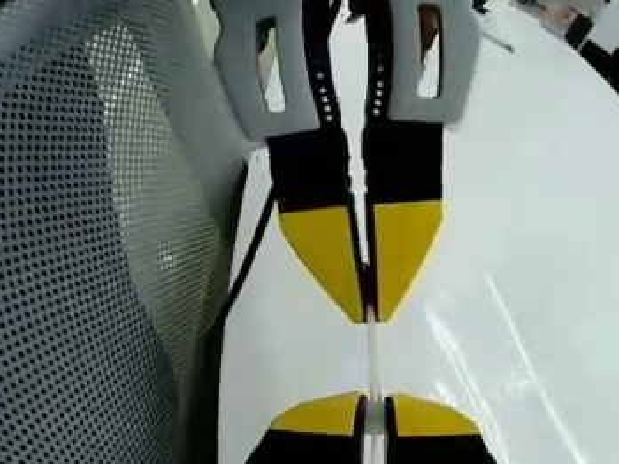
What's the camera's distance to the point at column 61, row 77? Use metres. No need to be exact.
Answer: 0.11m.
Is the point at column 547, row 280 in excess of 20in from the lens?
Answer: Nope.
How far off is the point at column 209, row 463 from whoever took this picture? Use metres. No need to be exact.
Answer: 0.16m.
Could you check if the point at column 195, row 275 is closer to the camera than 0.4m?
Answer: Yep.
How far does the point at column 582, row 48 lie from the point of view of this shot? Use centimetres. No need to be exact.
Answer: 180cm.
